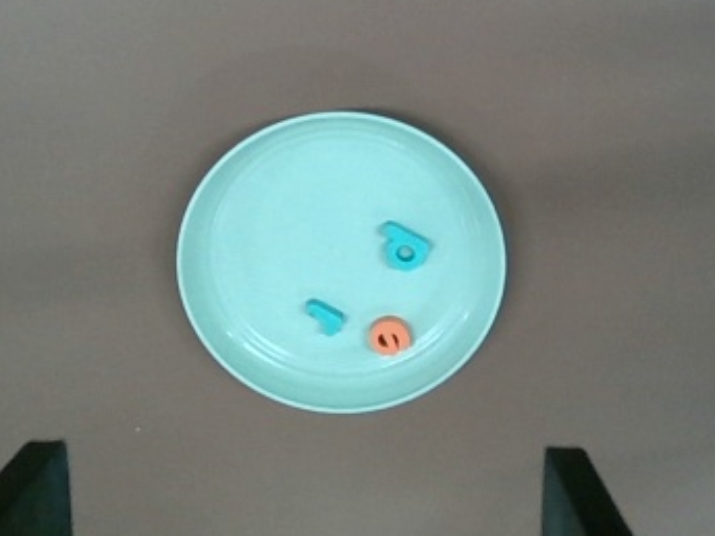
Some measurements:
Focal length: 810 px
Question: Determine whether the glossy mint-green plate at (289, 210) is wider than 280 mm.
Answer: no

